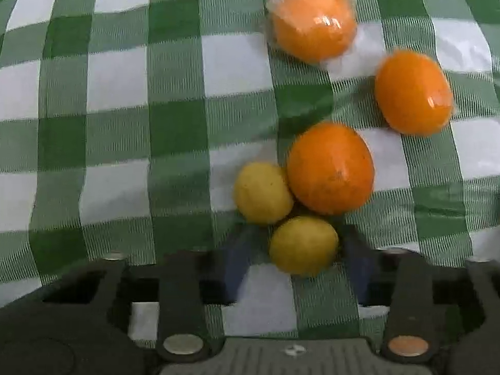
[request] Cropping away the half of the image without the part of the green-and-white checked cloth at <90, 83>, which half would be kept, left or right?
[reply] left
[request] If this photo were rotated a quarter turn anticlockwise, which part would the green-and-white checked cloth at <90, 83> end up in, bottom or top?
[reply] bottom
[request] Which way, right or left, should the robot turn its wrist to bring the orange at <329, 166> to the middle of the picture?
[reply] right
